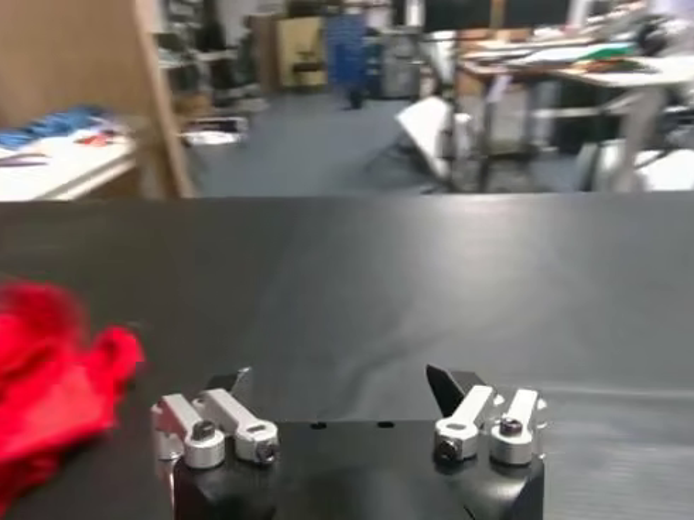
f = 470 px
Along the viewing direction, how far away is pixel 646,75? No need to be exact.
Approximately 1.3 m
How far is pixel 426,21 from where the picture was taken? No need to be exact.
Approximately 2.0 m
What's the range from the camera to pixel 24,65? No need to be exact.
Approximately 1.3 m
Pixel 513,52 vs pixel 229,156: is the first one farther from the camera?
No
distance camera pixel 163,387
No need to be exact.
Approximately 0.3 m
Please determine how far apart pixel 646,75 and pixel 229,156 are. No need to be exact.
Approximately 3.3 m
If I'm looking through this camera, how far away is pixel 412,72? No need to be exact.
Approximately 5.7 m
